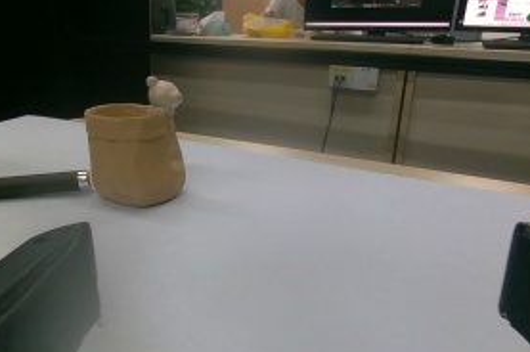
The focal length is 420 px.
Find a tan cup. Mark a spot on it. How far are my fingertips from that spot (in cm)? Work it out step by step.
Where the fingertips would meet: pixel (292, 232), depth ~ 11.2 cm
Tan cup: pixel (136, 161), depth ~ 34.6 cm
Ahead = object depth - fingertip depth = 34.6 - 11.2 = 23.4 cm
Right of the fingertips ~ -11.1 cm
Down from the fingertips ~ -4.5 cm
Total distance = sqrt(ahead**2 + right**2 + down**2) = sqrt(23.4**2 + (-11.1)**2 + (-4.5)**2) = 26.3 cm
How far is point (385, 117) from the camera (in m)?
1.480
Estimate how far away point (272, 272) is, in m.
0.273
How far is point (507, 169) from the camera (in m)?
1.392
